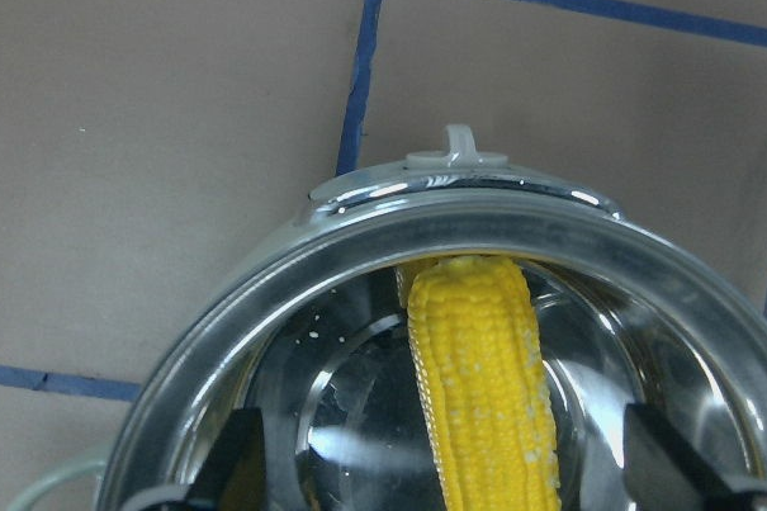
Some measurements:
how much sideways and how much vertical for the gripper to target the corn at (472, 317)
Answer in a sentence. Relative to where the gripper currently aims, the corn at (472, 317) lies 0.017 m right and 0.012 m up.
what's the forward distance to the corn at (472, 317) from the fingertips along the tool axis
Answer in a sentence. Moving straight along its axis, the tool tip reaches the level of the corn at (472, 317) after 0.056 m.
